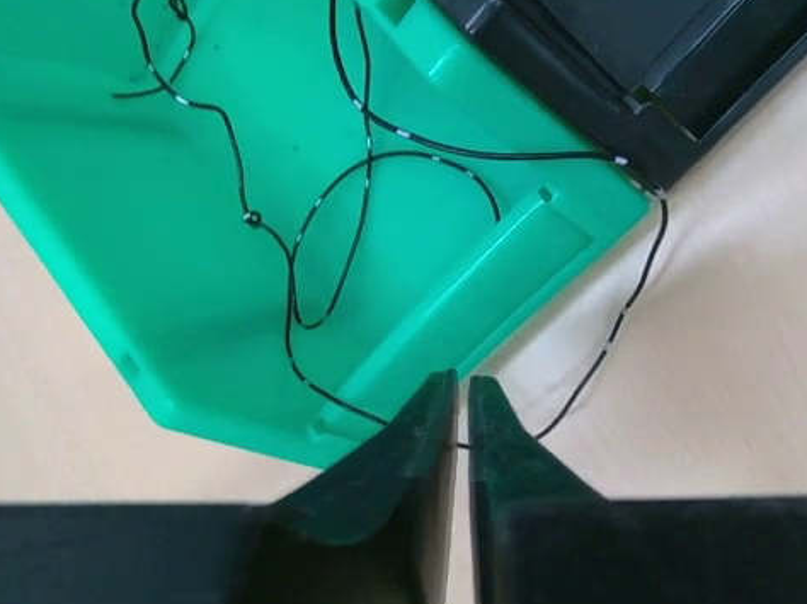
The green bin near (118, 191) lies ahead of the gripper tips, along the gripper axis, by 3.1 inches.
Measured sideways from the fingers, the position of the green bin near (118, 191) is 4.3 inches to the left.
